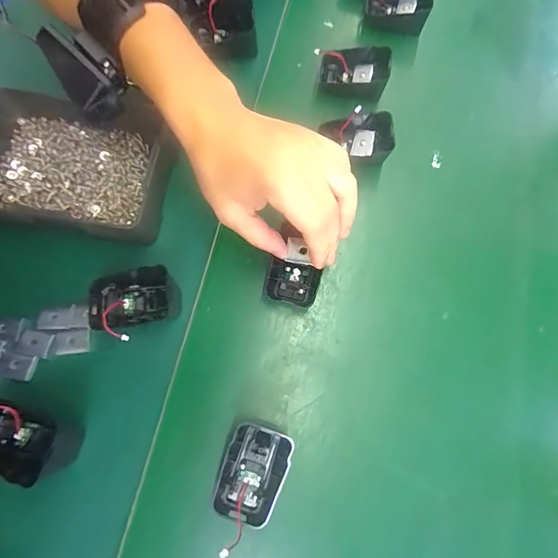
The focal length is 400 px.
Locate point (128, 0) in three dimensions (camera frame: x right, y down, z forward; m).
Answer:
(-0.098, -0.182, 0.255)

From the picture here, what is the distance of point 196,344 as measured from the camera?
34.3 centimetres

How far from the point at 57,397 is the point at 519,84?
0.551 m

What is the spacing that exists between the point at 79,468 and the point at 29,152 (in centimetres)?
27.6

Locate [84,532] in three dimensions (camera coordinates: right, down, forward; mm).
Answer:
(-153, 201, 327)

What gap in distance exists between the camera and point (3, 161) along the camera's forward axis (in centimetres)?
36.1

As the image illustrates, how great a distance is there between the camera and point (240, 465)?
30.9 cm

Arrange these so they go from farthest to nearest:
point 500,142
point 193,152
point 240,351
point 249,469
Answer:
point 500,142
point 240,351
point 249,469
point 193,152

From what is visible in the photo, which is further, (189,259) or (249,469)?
(189,259)

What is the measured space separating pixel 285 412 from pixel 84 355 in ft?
0.567

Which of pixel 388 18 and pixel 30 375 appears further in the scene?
pixel 388 18

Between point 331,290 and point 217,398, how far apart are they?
0.134m

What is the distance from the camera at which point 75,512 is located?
33.0 cm

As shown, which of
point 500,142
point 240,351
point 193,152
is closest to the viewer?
point 193,152

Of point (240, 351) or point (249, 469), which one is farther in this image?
point (240, 351)

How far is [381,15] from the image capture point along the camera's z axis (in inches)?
16.49

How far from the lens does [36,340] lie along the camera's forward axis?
333 millimetres

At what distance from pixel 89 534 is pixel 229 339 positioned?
18.6 cm

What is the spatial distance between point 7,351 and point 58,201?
12.9 centimetres

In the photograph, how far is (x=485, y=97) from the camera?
42.2cm

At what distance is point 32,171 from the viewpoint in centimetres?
35.6

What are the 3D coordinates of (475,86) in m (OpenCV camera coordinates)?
(0.217, -0.213, 0.421)

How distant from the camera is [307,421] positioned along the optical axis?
1.077 ft
